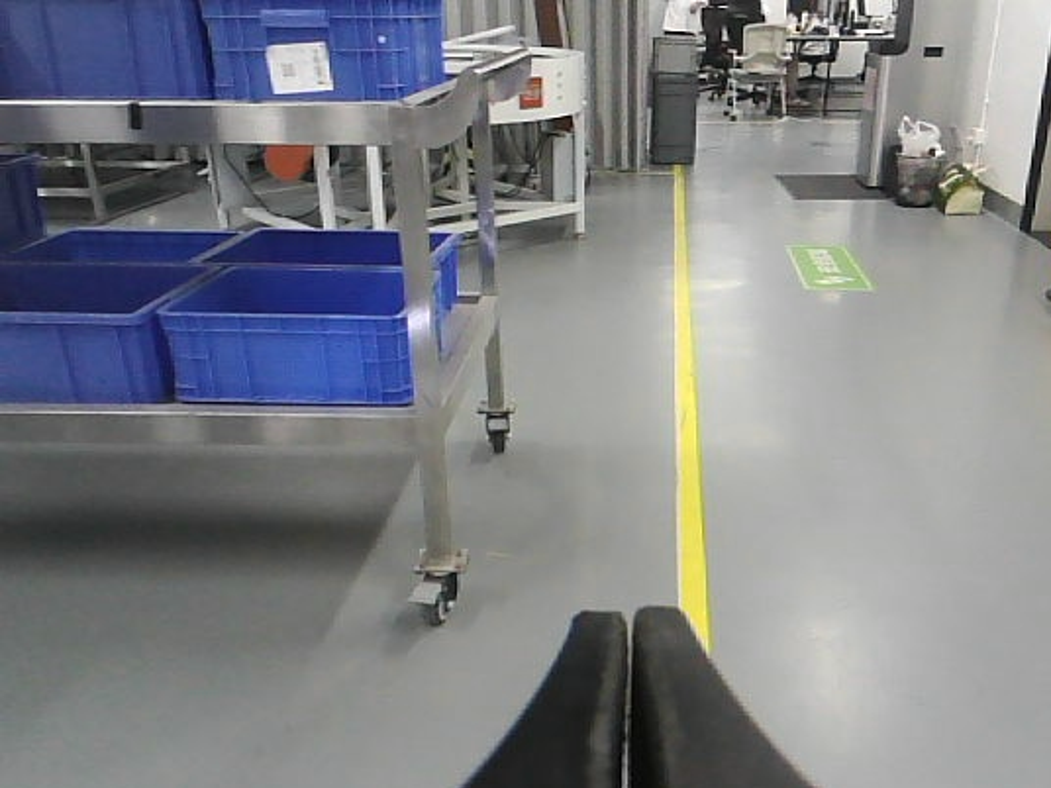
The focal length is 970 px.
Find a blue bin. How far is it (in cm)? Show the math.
Location: (299, 49)
Edge pixels: (212, 49), (442, 49)
Apparent size = 442 - 212 = 230 px
Actual size ≈ 38.8 cm
Distance from the camera = focal length * actual size / apparent size = 970 * 38.8 / 230 = 163.6 cm
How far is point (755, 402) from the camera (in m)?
2.765
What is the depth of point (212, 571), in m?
1.918
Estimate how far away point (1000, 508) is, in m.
2.189
